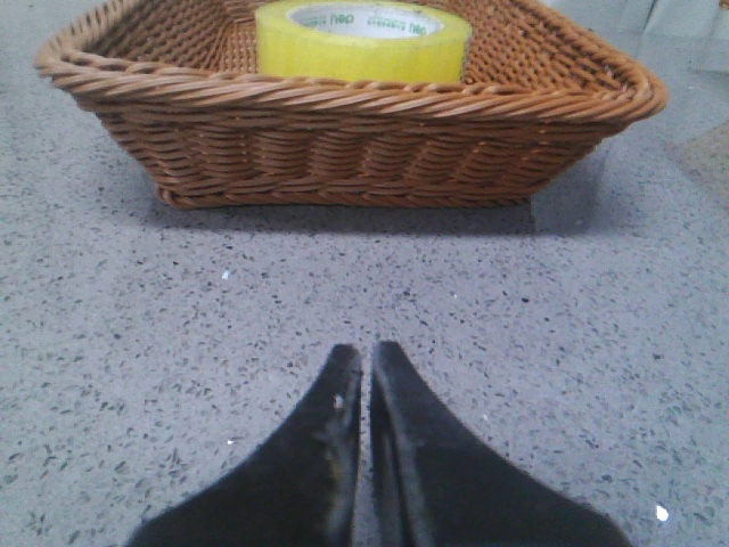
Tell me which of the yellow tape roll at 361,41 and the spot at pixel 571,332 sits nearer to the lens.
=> The spot at pixel 571,332, it seems.
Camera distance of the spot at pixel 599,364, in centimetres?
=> I'd estimate 18.8 cm.
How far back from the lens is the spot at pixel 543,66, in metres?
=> That's 0.308 m.
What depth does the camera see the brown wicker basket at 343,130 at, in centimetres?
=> It's roughly 20.8 cm from the lens.
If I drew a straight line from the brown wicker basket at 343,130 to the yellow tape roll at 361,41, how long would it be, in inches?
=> Somewhere around 2.6 in.
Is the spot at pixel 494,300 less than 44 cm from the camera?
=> yes
